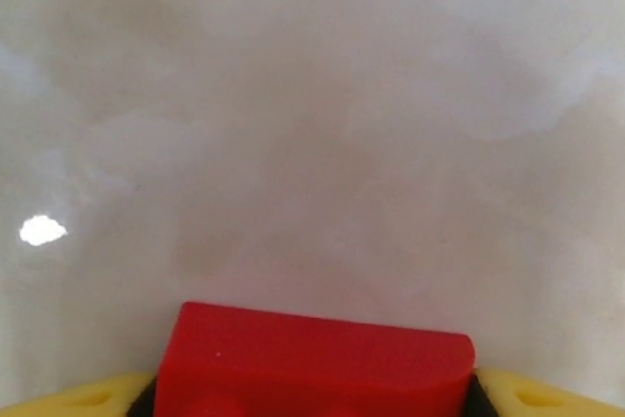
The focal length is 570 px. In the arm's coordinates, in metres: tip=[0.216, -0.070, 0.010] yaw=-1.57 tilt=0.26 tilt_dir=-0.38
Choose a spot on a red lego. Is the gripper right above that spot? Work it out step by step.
Red lego: at (309, 416)
Spot straight below the gripper: (312, 396)
Offset right in the picture ≈ -0.002 m
Offset up in the picture ≈ 0.008 m (measured in the arm's xy plane; from this camera angle, the point appears below the landing spot)
Picture right, in the arm's axes = (cos(yaw), sin(yaw)) = (cos(-1.57), sin(-1.57)) = (0.001, -1.000)
Picture up, in the arm's axes = (-sin(yaw), cos(yaw)) = (1.000, 0.001)
Move = offset right × picture right + offset up × picture up = -0.002 × (0.001, -1.000) + 0.008 × (1.000, 0.001) = (0.008, 0.002) m
Goal = tip + move = (0.216, -0.070) + (0.008, 0.002) = (0.224, -0.068) m
Distance to move = √(0.008² + 0.002²) = 0.008 m
Lined up (within 0.02 m)? 0.008 < 0.02, so yes
